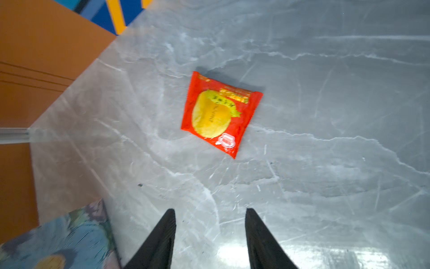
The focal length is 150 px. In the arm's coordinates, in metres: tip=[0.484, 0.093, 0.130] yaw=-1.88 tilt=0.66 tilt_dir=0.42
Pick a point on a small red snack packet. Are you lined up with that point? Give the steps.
Small red snack packet: pixel (219, 114)
Going straight down, the gripper lands at: (251, 174)
Error right in the image ≈ -0.040 m
Error up in the image ≈ 0.074 m
Image right, in the arm's axes = (cos(yaw), sin(yaw)) = (cos(-1.88), sin(-1.88)) = (-0.304, -0.953)
Image up, in the arm's axes = (-sin(yaw), cos(yaw)) = (0.953, -0.304)
Move = error right × image right + error up × image up = -0.040 × (-0.304, -0.953) + 0.074 × (0.953, -0.304) = (0.083, 0.016) m
New position = tip + move = (0.484, 0.093) + (0.083, 0.016) = (0.567, 0.109) m
Distance to move = √(0.083² + 0.016²) = 0.085 m
Lined up (within 0.02 m)? 0.085 ≥ 0.02, so no
